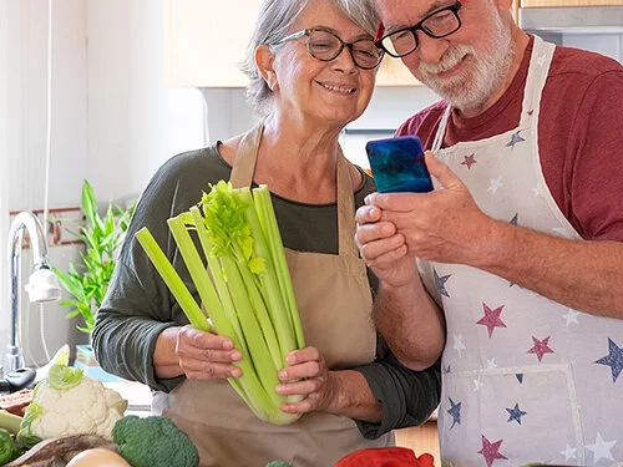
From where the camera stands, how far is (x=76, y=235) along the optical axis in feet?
12.9

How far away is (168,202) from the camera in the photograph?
2142 mm

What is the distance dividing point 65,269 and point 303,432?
78.5 inches

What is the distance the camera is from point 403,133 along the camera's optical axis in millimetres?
2245

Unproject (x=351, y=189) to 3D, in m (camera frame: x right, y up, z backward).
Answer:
(0.07, 0.08, -2.22)

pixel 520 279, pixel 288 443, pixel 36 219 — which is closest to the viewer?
pixel 520 279

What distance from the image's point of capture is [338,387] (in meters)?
2.03

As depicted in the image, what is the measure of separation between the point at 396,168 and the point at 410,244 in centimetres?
11

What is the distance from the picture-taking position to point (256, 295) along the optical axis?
1956mm

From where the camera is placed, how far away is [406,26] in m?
1.89

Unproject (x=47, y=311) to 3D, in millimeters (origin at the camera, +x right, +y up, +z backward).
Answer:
(-789, -235, -3833)

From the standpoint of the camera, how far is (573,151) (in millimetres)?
1849

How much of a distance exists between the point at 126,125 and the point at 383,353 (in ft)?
6.65

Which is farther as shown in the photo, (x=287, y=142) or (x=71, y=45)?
(x=71, y=45)

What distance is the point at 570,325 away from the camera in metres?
1.88

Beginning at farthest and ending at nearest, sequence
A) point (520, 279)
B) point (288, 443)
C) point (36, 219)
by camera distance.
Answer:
point (36, 219) → point (288, 443) → point (520, 279)

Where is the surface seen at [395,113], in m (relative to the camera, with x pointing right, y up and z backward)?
(0.25, 0.36, -3.82)

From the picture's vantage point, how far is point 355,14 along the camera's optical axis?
2.07 meters

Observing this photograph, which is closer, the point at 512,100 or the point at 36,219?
the point at 512,100

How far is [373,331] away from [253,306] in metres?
0.28

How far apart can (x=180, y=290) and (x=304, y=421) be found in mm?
314

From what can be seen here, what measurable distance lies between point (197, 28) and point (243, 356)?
1.93 meters

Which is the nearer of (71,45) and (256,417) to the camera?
(256,417)
